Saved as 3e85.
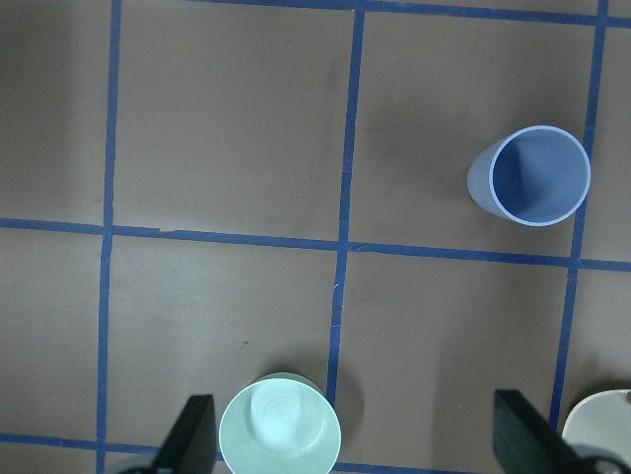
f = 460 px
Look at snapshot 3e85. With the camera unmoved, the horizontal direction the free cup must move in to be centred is left.
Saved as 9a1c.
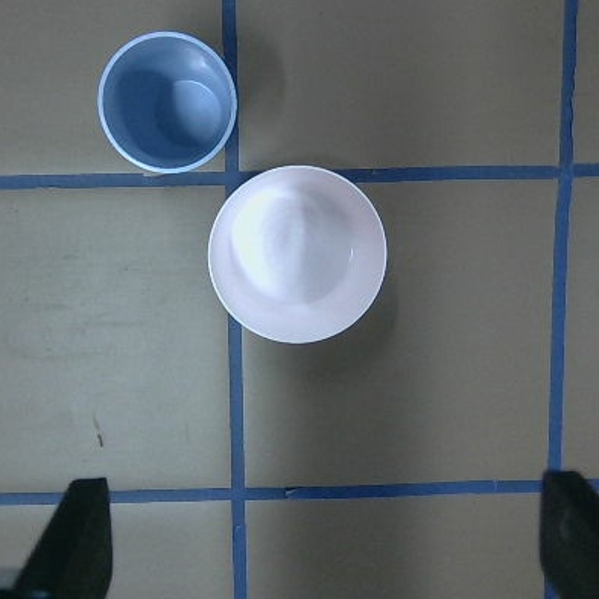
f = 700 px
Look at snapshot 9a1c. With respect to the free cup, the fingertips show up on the right side of the frame.
